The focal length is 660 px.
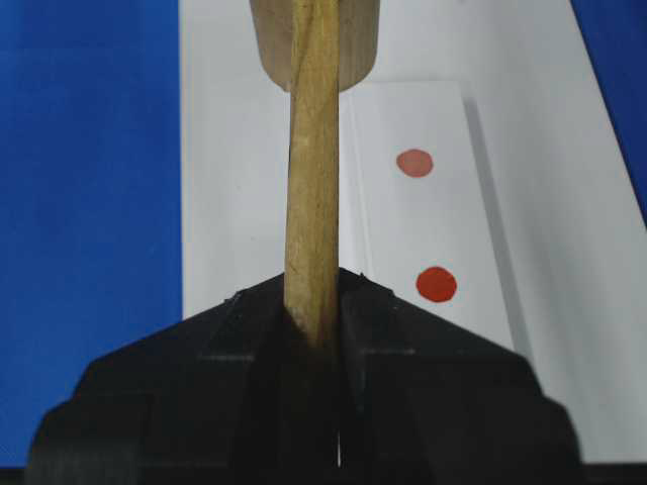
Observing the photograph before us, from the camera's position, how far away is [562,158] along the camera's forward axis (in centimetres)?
34.1

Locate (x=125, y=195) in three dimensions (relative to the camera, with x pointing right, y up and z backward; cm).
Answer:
(-9.6, 2.8, -32.7)

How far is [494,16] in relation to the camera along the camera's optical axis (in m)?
0.378

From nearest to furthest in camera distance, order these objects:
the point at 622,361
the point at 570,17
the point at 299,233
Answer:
1. the point at 299,233
2. the point at 622,361
3. the point at 570,17

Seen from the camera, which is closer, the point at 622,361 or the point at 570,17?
the point at 622,361

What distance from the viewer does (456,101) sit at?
33.0 cm

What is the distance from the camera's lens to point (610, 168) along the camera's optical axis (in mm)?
340

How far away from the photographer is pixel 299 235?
12.7 cm

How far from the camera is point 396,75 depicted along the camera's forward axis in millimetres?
356

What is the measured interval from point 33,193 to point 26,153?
0.080 feet

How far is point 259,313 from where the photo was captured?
0.109 metres

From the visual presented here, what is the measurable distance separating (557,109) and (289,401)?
11.32 inches

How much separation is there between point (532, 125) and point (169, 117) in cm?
19.2

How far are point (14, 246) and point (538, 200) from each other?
257mm

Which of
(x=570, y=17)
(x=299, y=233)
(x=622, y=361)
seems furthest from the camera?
(x=570, y=17)

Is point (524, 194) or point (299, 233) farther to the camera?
point (524, 194)

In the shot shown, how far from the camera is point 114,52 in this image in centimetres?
36.2

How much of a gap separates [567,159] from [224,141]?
177mm

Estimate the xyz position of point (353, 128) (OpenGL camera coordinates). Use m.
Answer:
(0.017, 0.061, -0.323)

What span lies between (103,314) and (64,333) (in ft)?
0.062

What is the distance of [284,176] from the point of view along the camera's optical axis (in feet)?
1.080

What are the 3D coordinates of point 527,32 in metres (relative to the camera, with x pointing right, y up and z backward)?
(0.118, 0.125, -0.374)
